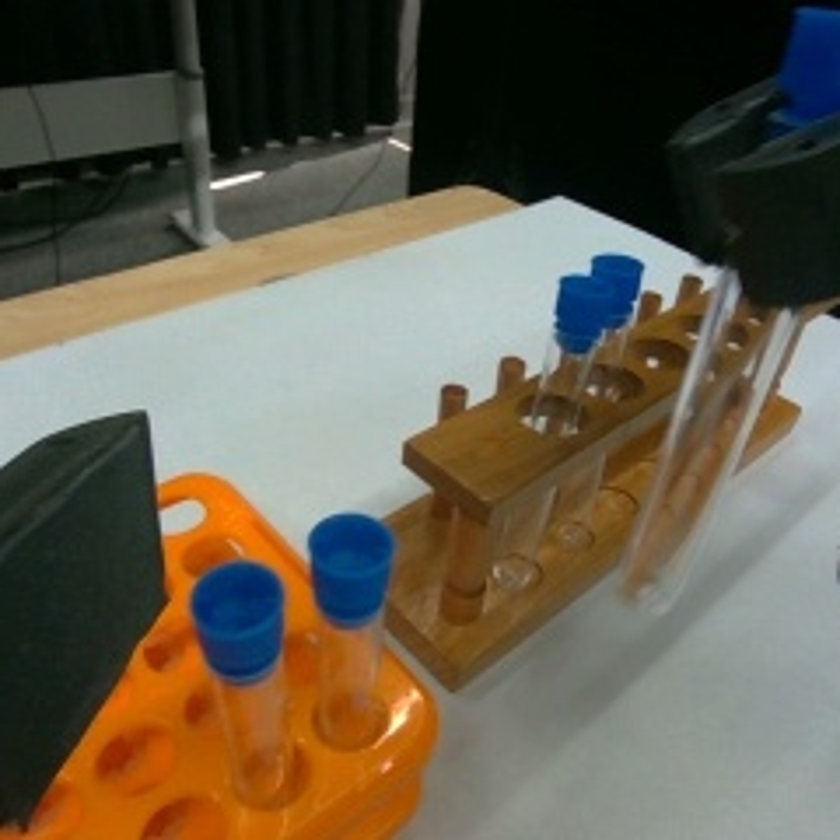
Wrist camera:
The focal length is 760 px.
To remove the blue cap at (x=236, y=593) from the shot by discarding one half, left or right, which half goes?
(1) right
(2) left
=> 2
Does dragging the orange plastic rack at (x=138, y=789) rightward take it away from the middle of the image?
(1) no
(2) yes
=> 1
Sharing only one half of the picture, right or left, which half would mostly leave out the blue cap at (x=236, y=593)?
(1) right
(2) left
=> 1
